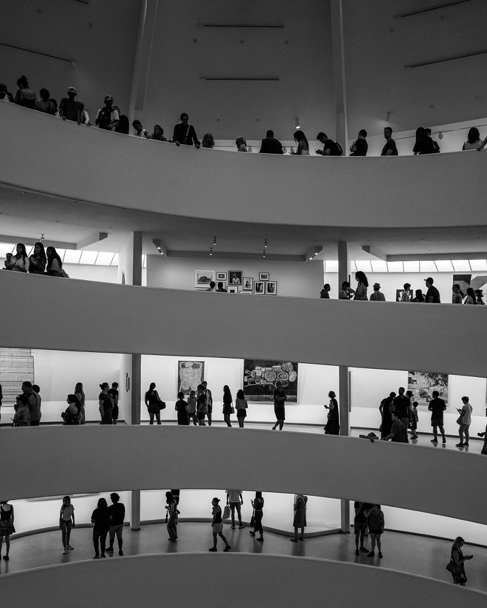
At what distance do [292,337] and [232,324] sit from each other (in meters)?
1.69

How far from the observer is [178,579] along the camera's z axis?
15039 millimetres

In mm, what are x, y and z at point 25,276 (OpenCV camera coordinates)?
(-5314, -673, 13352)

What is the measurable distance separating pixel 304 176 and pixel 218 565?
437 inches

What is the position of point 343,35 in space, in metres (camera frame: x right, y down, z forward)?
(3.11, -8.31, 16.97)

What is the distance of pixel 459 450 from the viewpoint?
14750 millimetres

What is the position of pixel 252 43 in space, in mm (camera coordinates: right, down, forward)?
(288, -8431, 17688)

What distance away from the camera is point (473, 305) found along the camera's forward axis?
560 inches

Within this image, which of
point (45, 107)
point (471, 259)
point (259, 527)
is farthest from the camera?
point (471, 259)

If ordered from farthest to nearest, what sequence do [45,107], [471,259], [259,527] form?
[471,259] > [259,527] > [45,107]

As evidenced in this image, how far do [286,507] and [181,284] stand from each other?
29.7 ft

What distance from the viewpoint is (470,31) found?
16.2m

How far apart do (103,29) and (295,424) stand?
1517 cm

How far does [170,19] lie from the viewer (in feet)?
55.9

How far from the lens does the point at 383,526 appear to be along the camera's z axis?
617 inches

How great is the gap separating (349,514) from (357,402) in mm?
5690

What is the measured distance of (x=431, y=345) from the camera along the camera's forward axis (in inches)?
571

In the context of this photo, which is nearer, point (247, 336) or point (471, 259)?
point (247, 336)

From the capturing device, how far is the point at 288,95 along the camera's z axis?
18.4m

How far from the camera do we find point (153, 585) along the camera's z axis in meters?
14.9

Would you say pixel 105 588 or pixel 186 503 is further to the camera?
pixel 186 503

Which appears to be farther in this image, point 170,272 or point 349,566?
point 170,272

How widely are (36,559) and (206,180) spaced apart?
36.8ft
